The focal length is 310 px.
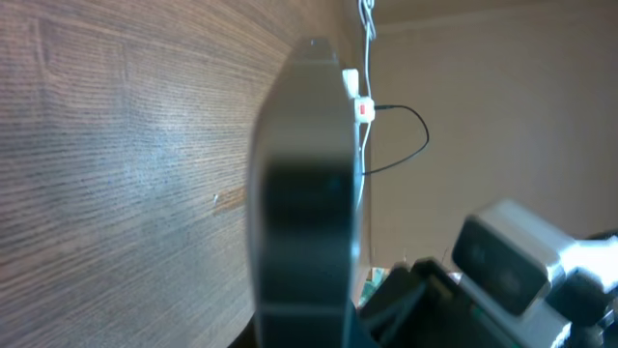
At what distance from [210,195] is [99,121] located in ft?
0.299

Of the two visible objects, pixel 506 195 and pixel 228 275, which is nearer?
pixel 228 275

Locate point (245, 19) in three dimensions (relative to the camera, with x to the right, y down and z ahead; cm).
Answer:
(-5.4, -13.1, 26.2)

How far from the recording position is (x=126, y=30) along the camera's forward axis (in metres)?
0.154

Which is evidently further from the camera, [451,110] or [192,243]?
[451,110]

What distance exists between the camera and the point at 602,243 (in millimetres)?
132

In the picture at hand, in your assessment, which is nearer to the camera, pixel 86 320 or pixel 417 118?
pixel 86 320

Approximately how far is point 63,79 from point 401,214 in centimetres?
92.5

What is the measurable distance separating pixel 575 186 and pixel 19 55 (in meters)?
1.062

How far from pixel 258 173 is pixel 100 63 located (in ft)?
0.450

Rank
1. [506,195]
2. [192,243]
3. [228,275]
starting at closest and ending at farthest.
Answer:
[192,243]
[228,275]
[506,195]

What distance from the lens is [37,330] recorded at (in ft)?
0.388

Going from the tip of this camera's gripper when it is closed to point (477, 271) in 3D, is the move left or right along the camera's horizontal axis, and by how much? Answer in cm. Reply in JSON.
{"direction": "right", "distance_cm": 8.7}

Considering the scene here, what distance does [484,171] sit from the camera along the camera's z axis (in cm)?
87.0

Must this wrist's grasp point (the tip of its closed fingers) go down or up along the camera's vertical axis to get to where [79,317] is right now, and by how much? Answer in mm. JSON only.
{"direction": "down", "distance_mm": 27}

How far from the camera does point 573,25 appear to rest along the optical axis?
0.789 meters

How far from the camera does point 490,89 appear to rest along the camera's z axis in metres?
0.852

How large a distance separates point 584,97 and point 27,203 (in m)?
1.068

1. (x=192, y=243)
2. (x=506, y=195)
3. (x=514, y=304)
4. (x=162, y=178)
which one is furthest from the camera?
(x=506, y=195)

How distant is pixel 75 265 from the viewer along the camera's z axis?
0.132 m

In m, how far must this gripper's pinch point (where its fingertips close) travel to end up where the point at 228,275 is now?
0.163

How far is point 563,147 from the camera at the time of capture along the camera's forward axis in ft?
2.651

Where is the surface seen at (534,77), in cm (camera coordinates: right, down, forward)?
(59.3, -25.7, 81.8)

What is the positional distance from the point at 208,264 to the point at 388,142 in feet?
2.663

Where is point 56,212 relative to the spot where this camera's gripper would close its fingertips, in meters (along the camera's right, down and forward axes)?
(-0.101, -0.019, 0.029)

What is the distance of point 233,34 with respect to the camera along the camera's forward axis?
0.245 meters

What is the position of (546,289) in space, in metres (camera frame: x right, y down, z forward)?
(0.100, 0.048, 0.130)
